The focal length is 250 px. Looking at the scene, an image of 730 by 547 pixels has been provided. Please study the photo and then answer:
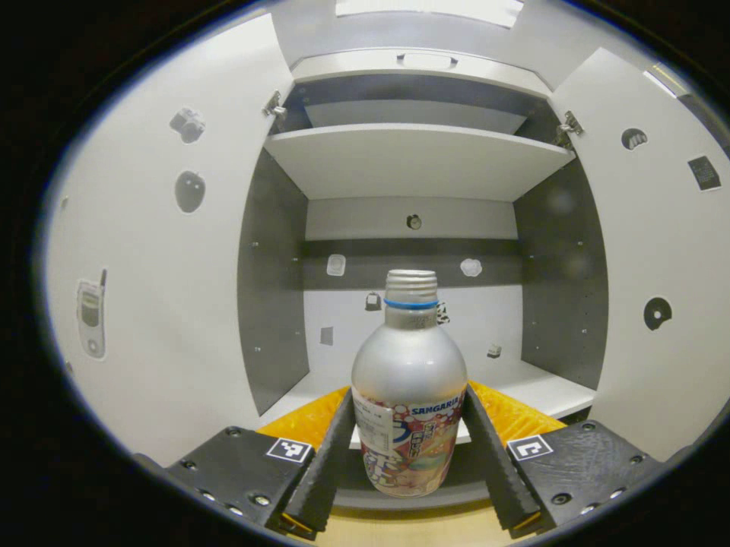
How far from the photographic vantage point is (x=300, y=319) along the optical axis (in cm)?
46.6

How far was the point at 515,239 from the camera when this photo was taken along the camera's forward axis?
1.503 ft

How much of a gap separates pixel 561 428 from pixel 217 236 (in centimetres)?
28.1

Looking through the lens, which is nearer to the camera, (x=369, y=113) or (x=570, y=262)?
(x=570, y=262)

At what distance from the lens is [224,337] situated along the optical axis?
0.20m

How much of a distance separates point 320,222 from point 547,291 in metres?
0.48

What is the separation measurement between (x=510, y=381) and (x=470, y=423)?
343 mm

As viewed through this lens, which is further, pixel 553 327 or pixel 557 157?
pixel 553 327

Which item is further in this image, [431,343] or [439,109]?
[439,109]

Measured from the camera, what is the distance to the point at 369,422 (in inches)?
3.77

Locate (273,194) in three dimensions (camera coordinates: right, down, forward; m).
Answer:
(-0.145, -0.135, 0.339)

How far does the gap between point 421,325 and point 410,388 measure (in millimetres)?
32

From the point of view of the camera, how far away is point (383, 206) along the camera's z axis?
49.4 centimetres

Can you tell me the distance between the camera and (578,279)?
0.26 m

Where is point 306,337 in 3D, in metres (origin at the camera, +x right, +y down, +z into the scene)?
(-0.127, 0.150, 0.484)

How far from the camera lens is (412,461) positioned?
8.9cm

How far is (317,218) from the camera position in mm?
505

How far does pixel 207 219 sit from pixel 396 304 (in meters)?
0.19

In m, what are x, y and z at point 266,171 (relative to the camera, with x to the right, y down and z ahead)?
(-0.150, -0.165, 0.305)

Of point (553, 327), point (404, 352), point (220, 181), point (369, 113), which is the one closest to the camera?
point (404, 352)

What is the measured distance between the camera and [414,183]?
42.9cm

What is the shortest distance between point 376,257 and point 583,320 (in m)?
0.40

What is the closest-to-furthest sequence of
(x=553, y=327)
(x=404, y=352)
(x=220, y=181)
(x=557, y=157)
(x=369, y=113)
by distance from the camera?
(x=404, y=352), (x=220, y=181), (x=557, y=157), (x=553, y=327), (x=369, y=113)
